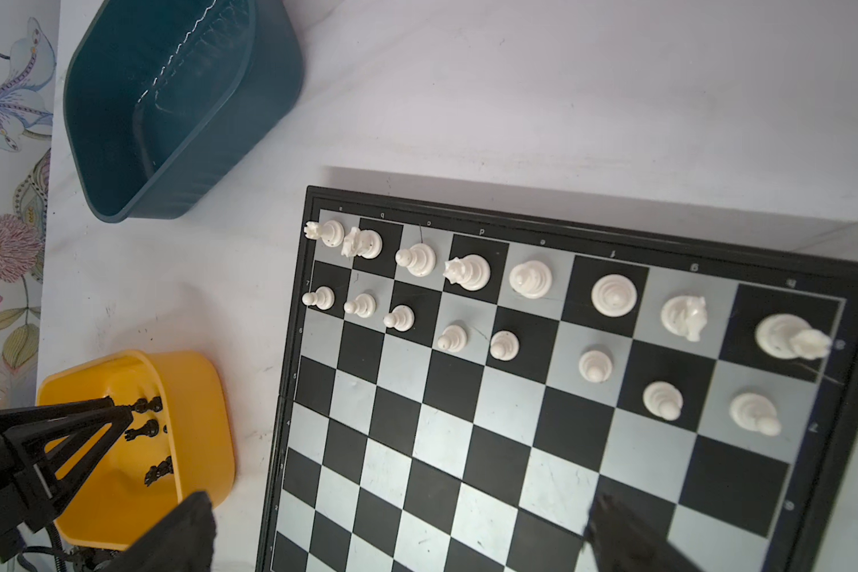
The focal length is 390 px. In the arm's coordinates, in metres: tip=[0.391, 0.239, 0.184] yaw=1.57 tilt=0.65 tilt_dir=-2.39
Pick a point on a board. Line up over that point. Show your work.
Board: pixel (444, 462)
Spot straight below the gripper: (511, 383)
Gap right in the picture ≈ -0.044 m
Gap up in the picture ≈ -0.052 m
Picture right, in the arm's axes = (cos(yaw), sin(yaw)) = (cos(1.57), sin(1.57)) = (0.001, 1.000)
Picture up, in the arm's axes = (-sin(yaw), cos(yaw)) = (-1.000, 0.001)
Move = gap right · picture right + gap up · picture up = -0.044 · (0.001, 1.000) + (-0.052) · (-1.000, 0.001) = (0.052, -0.044) m
New position = tip + move = (0.391, 0.239) + (0.052, -0.044) = (0.443, 0.195) m
Length of the move = √(0.052² + (-0.044)²) = 0.068 m
Lined up before the move (within 0.02 m)? 0.068 ≥ 0.02, so no
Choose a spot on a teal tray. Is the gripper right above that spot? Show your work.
Teal tray: pixel (188, 71)
Spot straight below the gripper: (511, 383)
Gap right in the picture ≈ -0.317 m
Gap up in the picture ≈ 0.259 m
Picture right, in the arm's axes = (cos(yaw), sin(yaw)) = (cos(1.57), sin(1.57)) = (0.001, 1.000)
Picture up, in the arm's axes = (-sin(yaw), cos(yaw)) = (-1.000, 0.001)
Move = gap right · picture right + gap up · picture up = -0.317 · (0.001, 1.000) + 0.259 · (-1.000, 0.001) = (-0.259, -0.317) m
New position = tip + move = (0.391, 0.239) + (-0.259, -0.317) = (0.132, -0.078) m
Length of the move = √((-0.259)² + (-0.317)²) = 0.409 m
Lined up (within 0.02 m)? 0.409 ≥ 0.02, so no
